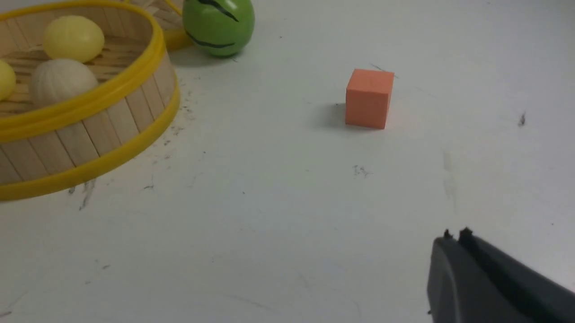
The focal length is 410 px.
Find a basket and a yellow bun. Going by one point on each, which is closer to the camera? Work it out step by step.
Basket: pixel (68, 140), depth ≈ 30.0 cm
Yellow bun: pixel (72, 41), depth ≈ 38.9 cm
Comparison: 30.0 < 38.9
Answer: basket
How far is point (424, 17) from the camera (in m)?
0.489
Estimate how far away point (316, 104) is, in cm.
38.1
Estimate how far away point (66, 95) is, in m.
0.327
